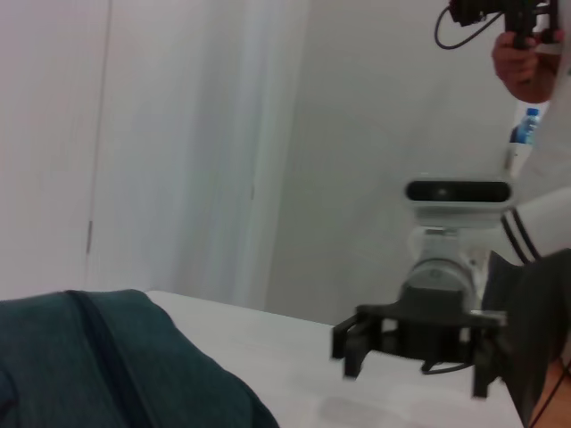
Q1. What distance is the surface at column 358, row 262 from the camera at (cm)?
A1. Its depth is about 183.7 cm.

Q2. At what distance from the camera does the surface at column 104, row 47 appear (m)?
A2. 0.675 m, roughly.

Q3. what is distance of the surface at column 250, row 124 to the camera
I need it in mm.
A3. I'd estimate 1322 mm.

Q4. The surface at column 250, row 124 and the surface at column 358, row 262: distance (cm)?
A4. roughly 72.3 cm

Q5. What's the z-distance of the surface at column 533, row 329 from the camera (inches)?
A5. Roughly 41.2 in.

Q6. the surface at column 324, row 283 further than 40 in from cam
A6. Yes.

